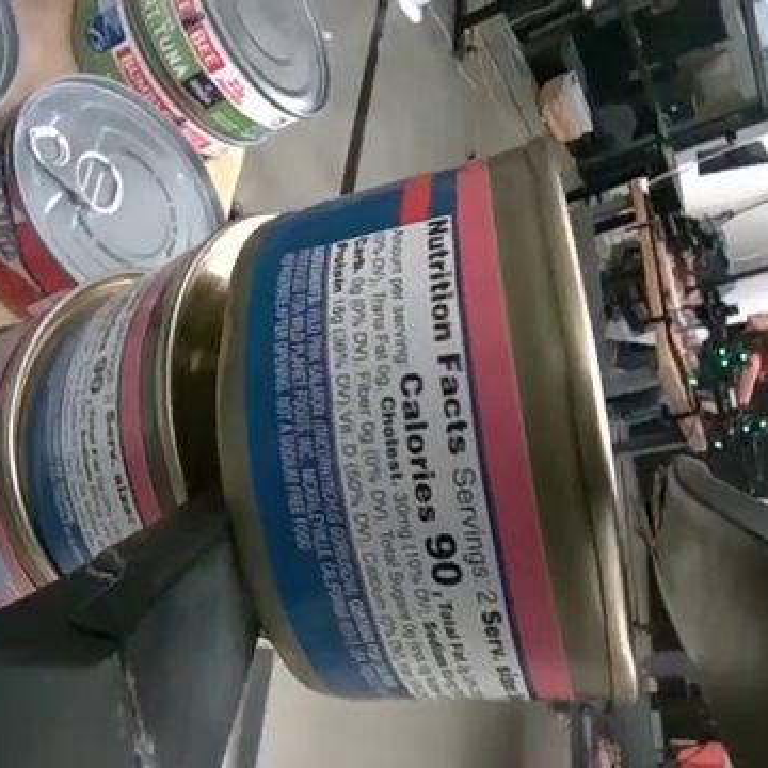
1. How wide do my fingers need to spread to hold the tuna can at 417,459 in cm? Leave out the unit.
4.9
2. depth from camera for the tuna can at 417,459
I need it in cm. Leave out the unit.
8.4
